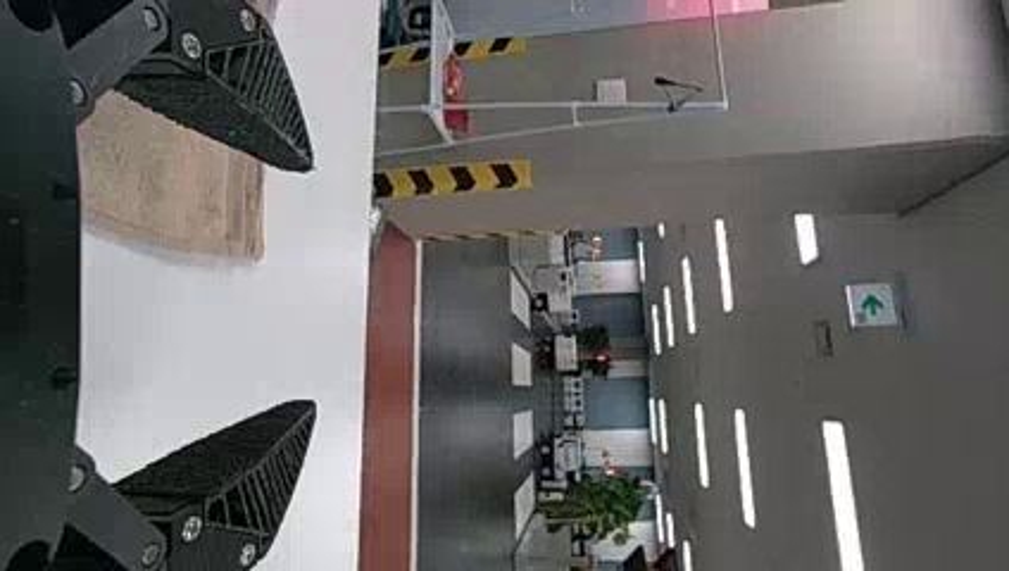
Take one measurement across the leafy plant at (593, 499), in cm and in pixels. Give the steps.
Real size ~ 92.2 cm
Opposite edges: (588, 533), (597, 479)
Apparent size = sqrt((597 - 588)**2 + (533 - 479)**2) = 55 px
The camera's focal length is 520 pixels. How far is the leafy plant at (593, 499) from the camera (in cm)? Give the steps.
Depth = focal length * real size / apparent size = 520 * 92.2 / 55 = 871.7 cm
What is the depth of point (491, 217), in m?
2.696
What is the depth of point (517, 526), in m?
6.352
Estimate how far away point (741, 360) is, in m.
5.916
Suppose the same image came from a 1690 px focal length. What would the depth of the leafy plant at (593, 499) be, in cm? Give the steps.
Depth = focal length * real size / apparent size = 1690 * 92.2 / 55 = 2833.1 cm
